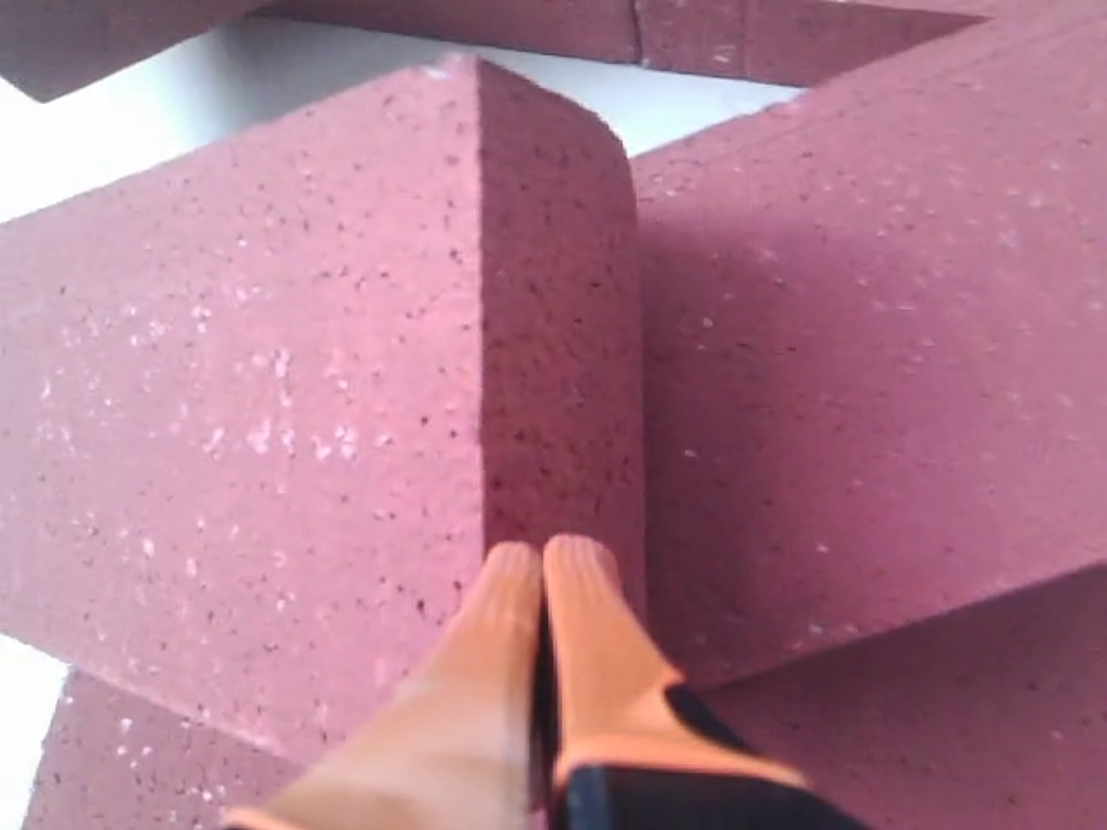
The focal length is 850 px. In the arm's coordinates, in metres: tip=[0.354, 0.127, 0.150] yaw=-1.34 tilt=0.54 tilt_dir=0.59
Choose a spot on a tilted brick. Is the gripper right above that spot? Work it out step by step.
Tilted brick: pixel (557, 348)
Spot straight below the gripper: (606, 569)
Offset right in the picture ≈ -0.003 m
Offset up in the picture ≈ 0.040 m
Picture right, in the arm's axes = (cos(yaw), sin(yaw)) = (cos(-1.34), sin(-1.34)) = (0.229, -0.973)
Picture up, in the arm's axes = (-sin(yaw), cos(yaw)) = (0.973, 0.229)
Move = offset right × picture right + offset up × picture up = -0.003 × (0.229, -0.973) + 0.040 × (0.973, 0.229) = (0.038, 0.012) m
Target = tip + move = (0.354, 0.127) + (0.038, 0.012) = (0.392, 0.139) m
Distance to move = √(0.038² + 0.012²) = 0.040 m
Lined up (within 0.02 m)? 0.040 ≥ 0.02, so no
